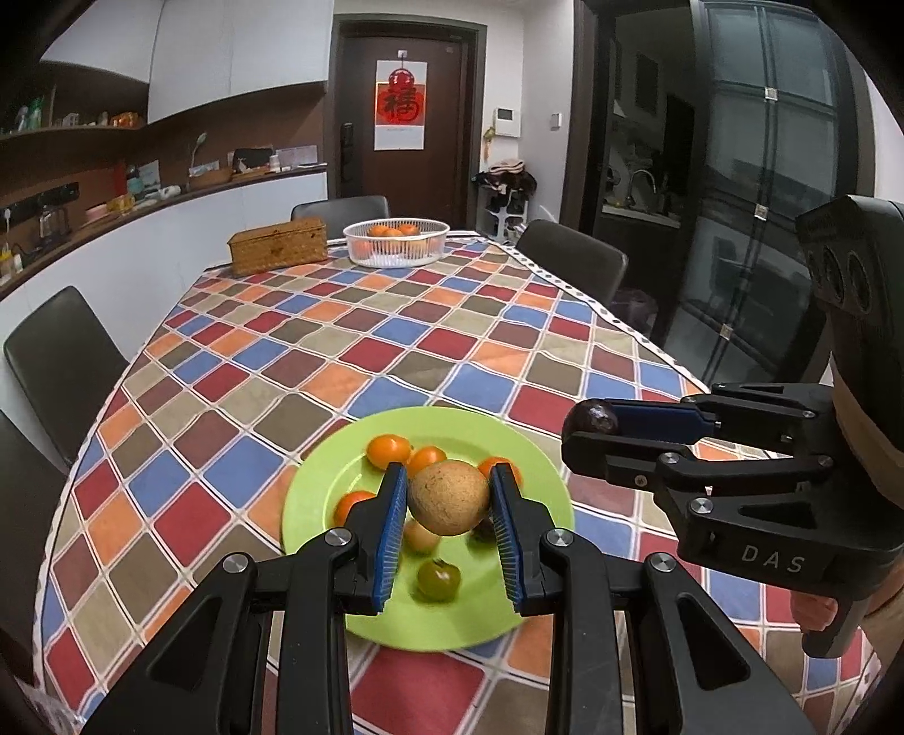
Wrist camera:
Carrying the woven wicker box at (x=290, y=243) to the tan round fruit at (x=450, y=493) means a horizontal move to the right in the frame.
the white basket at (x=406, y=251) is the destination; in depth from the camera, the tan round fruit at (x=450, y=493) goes farther
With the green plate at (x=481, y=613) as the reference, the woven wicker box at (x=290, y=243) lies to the left in the picture.
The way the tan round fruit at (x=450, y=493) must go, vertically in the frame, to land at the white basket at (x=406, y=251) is up.
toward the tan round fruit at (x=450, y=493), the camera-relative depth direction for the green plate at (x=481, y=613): closer
